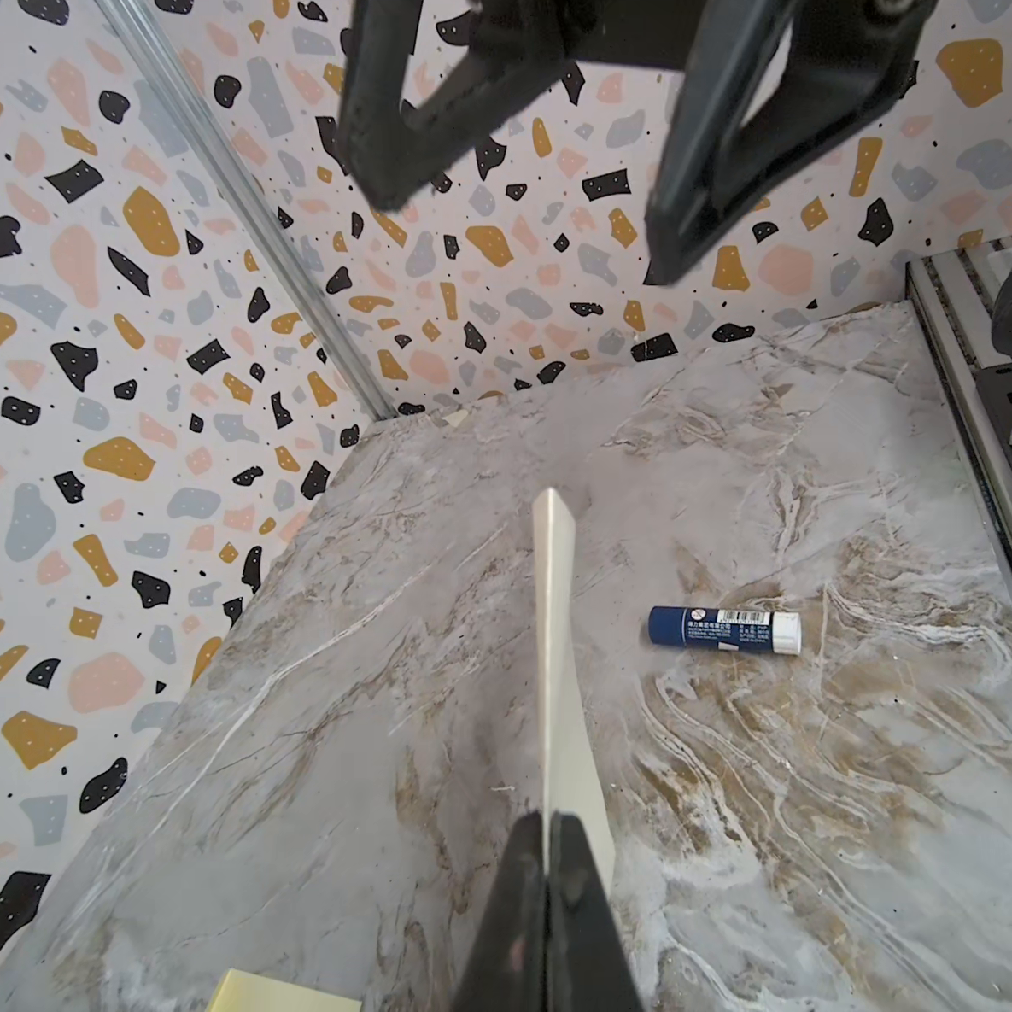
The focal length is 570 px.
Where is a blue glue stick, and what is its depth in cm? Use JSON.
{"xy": [681, 625], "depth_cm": 39.5}
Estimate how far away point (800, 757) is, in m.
0.33
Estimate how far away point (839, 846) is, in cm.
29.5
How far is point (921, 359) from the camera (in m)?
0.52
